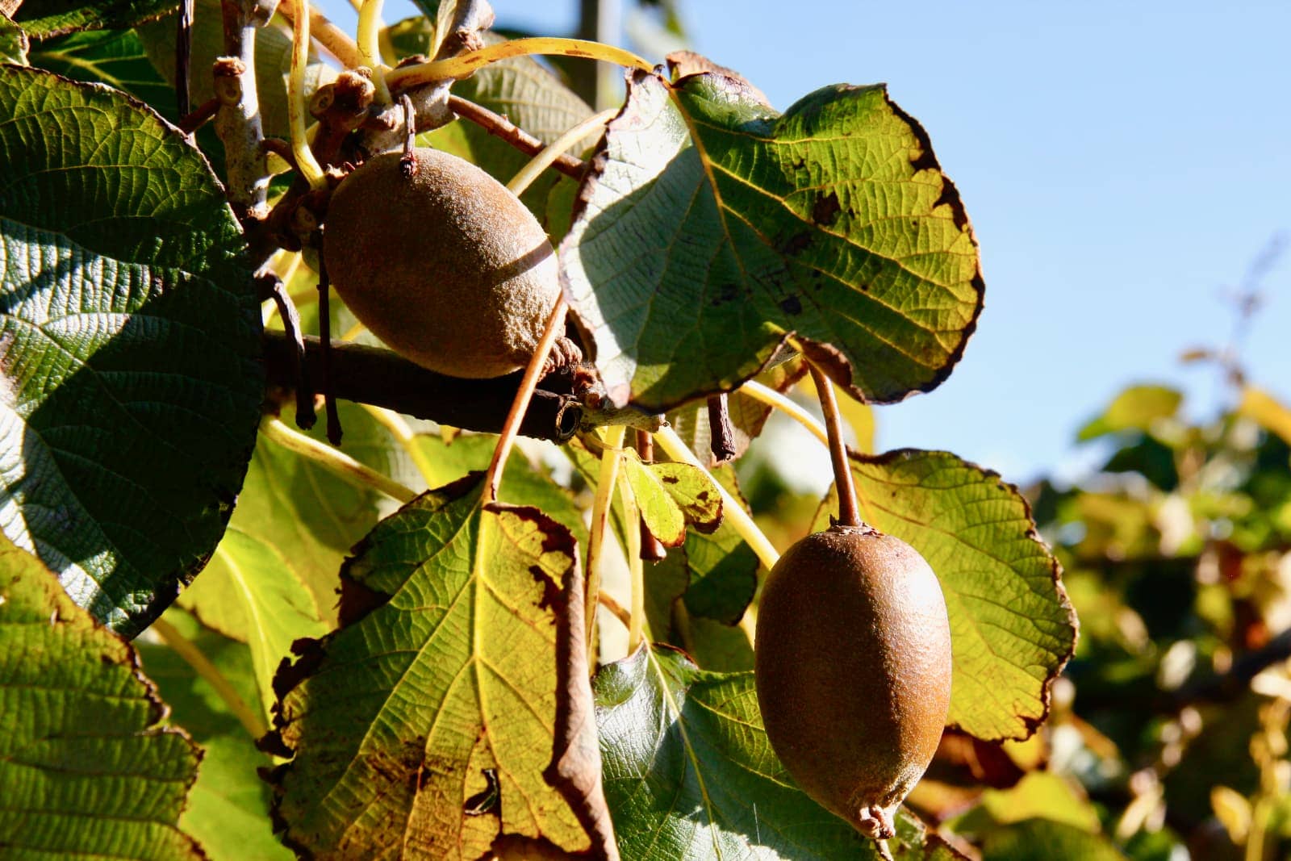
The estimated depth of the green leaf seen at x=770, y=243 from the camera is 42.1 centimetres.
distance from the thin twig seen at x=426, y=389 to the hanging kiwi fruit seen at x=855, y=658 is roughly 11.6 centimetres
The camera sees the hanging kiwi fruit seen at x=855, y=658 at a depth of 41.2 centimetres.
In the real scene, point x=705, y=89 and the green leaf seen at x=770, y=243 are separated by 3.9 centimetres, point to point.
The distance between the camera and the thin twig seen at x=426, y=389 comes out to 44.1 centimetres.
As the crow flies, point x=861, y=684 to point x=680, y=161 is 12.1 centimetres.
